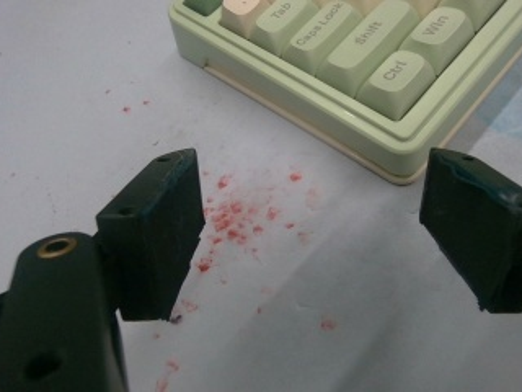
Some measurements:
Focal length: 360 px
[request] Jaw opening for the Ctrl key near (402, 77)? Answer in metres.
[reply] about 0.022 metres
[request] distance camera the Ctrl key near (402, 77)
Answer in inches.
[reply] about 4.6 inches
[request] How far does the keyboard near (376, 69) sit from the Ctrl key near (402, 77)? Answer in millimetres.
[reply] about 13 millimetres
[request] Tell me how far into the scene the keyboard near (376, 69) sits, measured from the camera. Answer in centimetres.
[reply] about 12.6 centimetres
